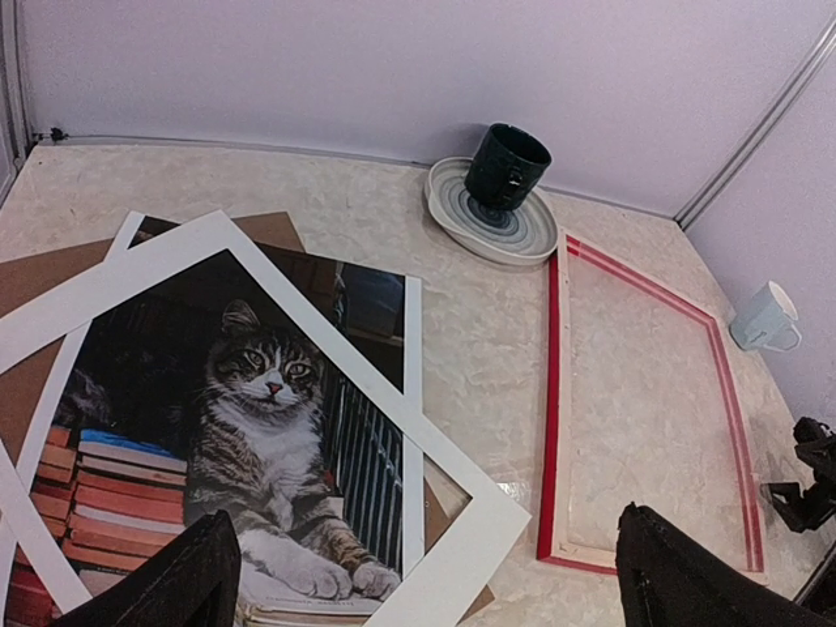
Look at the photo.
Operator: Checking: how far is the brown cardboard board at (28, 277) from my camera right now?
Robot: 0.299 metres
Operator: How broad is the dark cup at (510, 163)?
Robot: 0.081 metres
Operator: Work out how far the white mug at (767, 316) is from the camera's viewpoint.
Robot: 0.600 metres
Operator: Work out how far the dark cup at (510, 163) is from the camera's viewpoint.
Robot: 0.520 metres
